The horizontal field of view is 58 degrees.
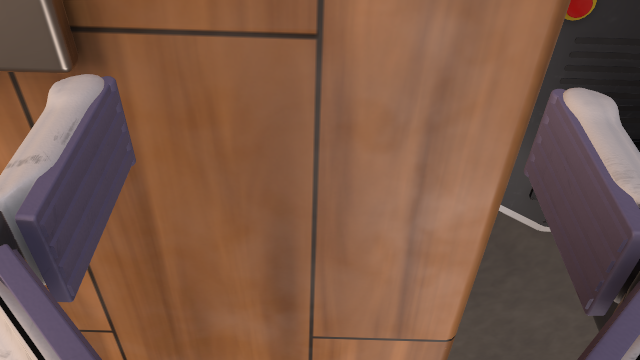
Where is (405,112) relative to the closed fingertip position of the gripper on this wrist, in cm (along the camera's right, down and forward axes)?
(3.2, -1.4, 9.8)

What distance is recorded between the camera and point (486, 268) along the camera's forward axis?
5.045 ft

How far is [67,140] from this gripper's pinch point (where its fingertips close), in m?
0.058

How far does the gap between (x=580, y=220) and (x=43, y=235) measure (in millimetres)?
100

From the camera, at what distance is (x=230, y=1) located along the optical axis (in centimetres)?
20.2

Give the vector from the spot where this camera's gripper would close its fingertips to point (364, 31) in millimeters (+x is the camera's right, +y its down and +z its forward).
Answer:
(13, -41, 73)

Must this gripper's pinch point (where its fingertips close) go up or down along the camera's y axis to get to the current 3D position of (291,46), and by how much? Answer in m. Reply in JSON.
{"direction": "up", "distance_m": 0.036}

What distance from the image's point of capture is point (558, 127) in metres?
0.123

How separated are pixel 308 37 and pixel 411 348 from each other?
0.223 meters

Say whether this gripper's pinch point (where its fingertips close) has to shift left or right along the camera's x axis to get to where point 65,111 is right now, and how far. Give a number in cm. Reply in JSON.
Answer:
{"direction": "left", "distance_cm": 5.4}

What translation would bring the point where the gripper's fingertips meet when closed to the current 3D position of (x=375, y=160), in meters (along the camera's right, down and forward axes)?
(0.022, 0.005, 0.116)

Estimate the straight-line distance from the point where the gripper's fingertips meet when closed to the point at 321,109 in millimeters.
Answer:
99

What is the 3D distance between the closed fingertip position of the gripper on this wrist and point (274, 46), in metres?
0.089

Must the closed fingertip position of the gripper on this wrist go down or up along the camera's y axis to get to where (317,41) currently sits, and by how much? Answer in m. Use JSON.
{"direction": "up", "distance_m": 0.038}

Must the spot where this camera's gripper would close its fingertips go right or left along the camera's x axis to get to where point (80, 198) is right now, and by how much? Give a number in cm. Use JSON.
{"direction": "left", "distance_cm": 4.9}

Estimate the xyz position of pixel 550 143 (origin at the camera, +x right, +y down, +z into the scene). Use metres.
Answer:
(0.051, -0.008, 0.126)

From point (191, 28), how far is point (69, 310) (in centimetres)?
20.7

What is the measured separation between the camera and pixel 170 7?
0.204 metres

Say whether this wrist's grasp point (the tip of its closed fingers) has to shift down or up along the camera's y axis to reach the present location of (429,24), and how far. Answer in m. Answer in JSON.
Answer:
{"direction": "up", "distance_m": 0.043}

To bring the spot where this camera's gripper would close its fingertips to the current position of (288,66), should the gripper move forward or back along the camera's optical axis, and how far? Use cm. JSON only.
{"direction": "forward", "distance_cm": 8.4}
